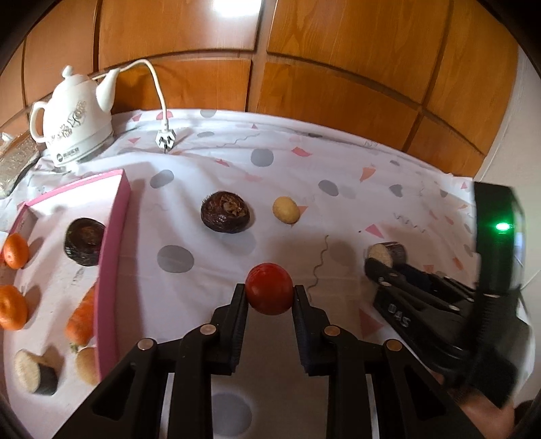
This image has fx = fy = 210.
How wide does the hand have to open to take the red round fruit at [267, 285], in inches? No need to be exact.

I'd say 1 inch.

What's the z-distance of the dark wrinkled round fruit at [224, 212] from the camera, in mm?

Looks like 176 millimetres.

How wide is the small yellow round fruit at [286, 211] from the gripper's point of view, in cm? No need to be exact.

Just about 3 centimetres.

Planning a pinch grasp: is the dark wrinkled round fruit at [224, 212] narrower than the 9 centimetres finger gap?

yes

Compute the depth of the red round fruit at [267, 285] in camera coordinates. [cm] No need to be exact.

Roughly 10 centimetres from the viewpoint.

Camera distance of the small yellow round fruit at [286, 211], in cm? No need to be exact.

I'd say 20 centimetres.

